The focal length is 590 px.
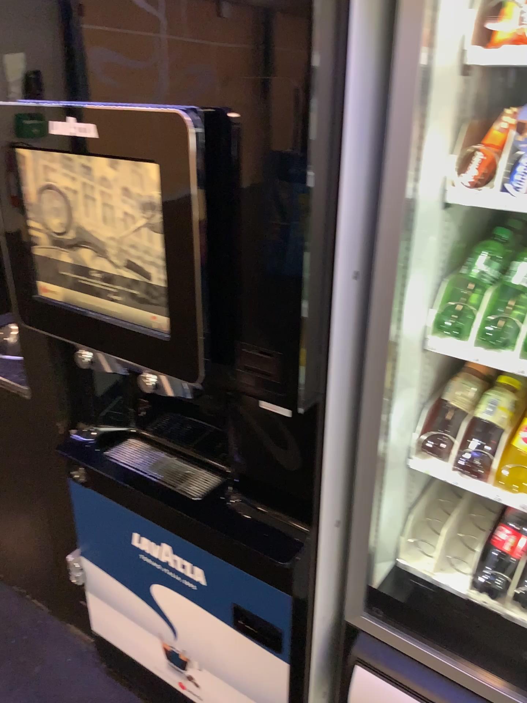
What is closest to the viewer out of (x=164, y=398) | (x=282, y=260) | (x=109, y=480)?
(x=282, y=260)

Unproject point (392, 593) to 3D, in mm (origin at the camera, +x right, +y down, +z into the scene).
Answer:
(315, 604, 1417)

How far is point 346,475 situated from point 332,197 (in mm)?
533

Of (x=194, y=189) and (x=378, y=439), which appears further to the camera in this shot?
(x=378, y=439)

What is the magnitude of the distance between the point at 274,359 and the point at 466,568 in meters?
0.75

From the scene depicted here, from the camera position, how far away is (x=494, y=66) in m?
0.76

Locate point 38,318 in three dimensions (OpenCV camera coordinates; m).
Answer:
(-0.43, -0.05, 1.11)

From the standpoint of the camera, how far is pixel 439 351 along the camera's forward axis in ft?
3.58

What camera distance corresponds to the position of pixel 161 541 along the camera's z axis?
1.30m

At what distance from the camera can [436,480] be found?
129cm

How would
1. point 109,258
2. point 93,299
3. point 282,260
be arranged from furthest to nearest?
point 93,299
point 109,258
point 282,260

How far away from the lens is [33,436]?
1.58 meters

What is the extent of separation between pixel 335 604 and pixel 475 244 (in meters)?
0.78

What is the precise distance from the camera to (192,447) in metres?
1.15

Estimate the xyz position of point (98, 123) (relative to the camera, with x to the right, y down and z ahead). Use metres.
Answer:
(-0.25, -0.34, 0.91)

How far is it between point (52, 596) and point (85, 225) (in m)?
1.35

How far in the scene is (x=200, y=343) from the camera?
963 mm

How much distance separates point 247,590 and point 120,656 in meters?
0.78

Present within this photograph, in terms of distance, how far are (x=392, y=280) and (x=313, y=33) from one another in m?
0.40

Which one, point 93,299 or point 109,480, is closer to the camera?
point 93,299

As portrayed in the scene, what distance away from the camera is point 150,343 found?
3.21ft

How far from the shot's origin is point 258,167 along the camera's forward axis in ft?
2.62

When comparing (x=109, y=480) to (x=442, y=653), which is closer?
(x=442, y=653)
